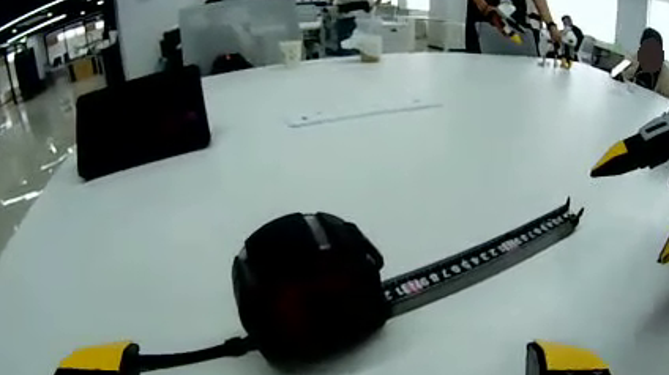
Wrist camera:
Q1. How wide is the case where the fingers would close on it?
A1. 8.1 cm

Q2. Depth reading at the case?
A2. 16.0 cm

